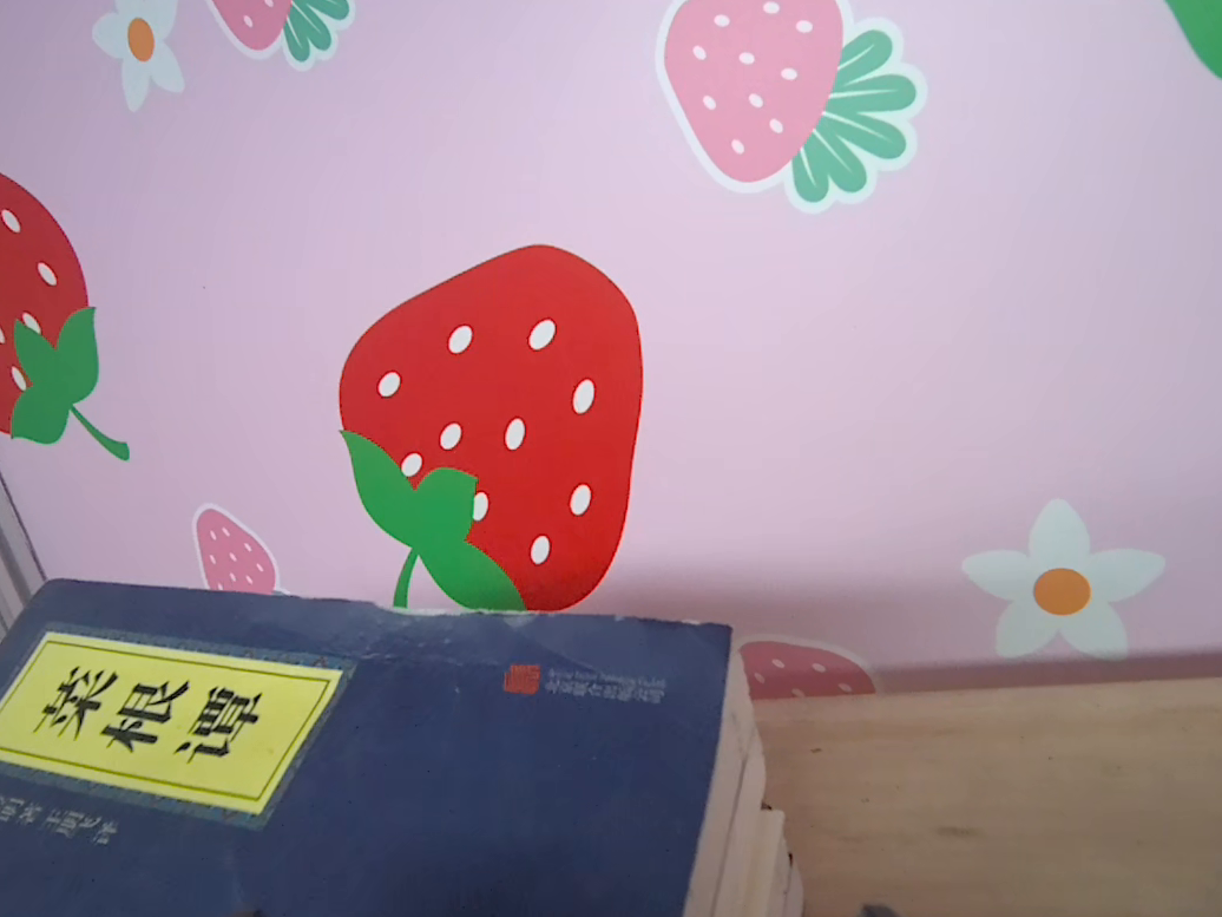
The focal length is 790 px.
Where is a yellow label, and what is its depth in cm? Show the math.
Location: (168, 722)
Endpoints: (142, 791), (164, 648)
Span in the image = sqrt((164 - 142)**2 + (791 - 648)**2) = 145 px
Real span ~ 3.2 cm
Distance from the camera = focal length * real span / span in the image = 790 * 3.2 / 145 = 17.4 cm
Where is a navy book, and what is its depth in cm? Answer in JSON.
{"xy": [451, 792], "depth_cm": 14.3}
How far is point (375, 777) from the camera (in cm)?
14.9
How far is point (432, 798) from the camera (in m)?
0.143
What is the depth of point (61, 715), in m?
0.180
